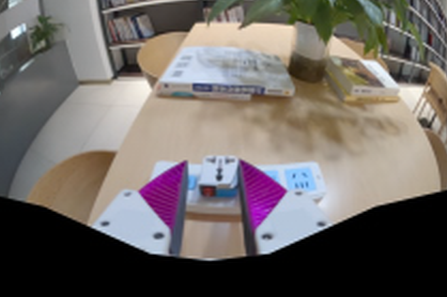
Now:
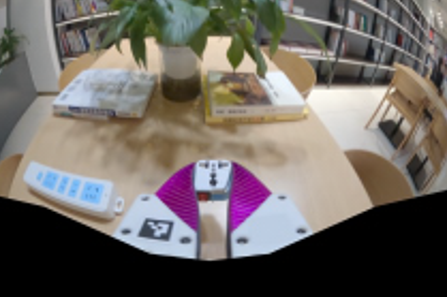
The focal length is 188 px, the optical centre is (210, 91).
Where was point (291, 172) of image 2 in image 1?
[404, 139]
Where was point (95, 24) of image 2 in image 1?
[146, 11]
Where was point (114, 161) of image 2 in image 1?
[285, 142]
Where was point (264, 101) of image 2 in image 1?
[378, 84]
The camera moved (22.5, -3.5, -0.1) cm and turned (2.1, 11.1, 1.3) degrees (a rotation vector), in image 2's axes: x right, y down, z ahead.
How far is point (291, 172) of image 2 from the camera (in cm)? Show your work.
In image 1: (404, 139)
Lens distortion: too large to triangulate
Depth by eye ≈ 26.7 cm
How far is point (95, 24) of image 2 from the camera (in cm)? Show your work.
In image 1: (146, 11)
Lens distortion: too large to triangulate
Depth by eye ≈ 172.3 cm
